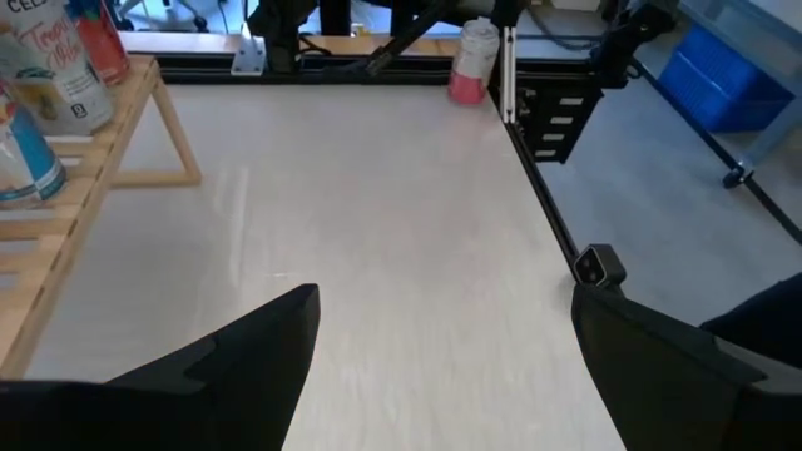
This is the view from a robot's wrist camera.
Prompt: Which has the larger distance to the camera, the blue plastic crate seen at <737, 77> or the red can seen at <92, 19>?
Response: The blue plastic crate

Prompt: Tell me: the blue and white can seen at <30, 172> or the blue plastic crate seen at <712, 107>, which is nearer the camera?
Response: The blue and white can

